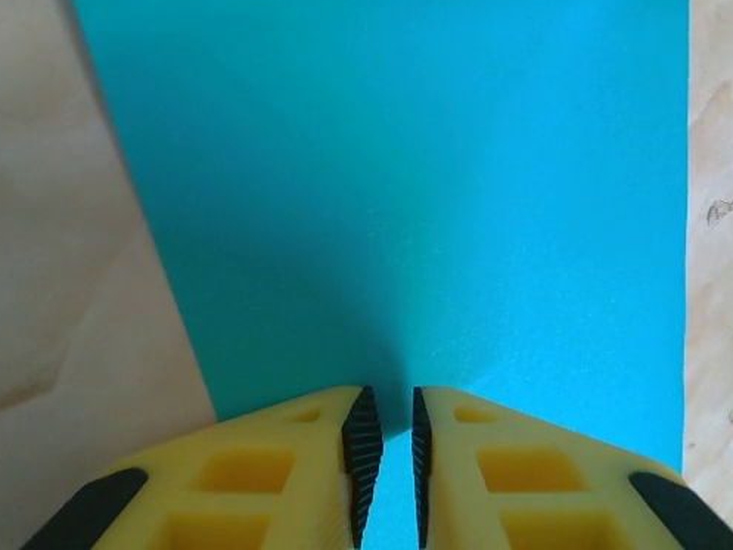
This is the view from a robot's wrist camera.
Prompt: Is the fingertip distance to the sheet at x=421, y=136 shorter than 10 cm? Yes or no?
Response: yes

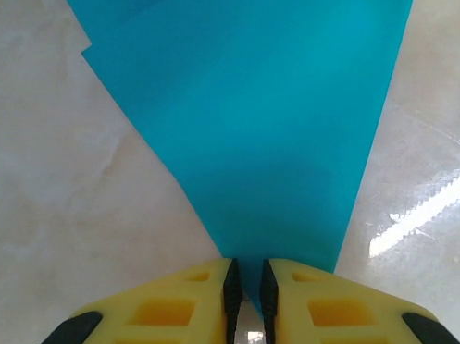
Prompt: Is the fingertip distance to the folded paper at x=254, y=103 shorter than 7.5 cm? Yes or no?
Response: yes

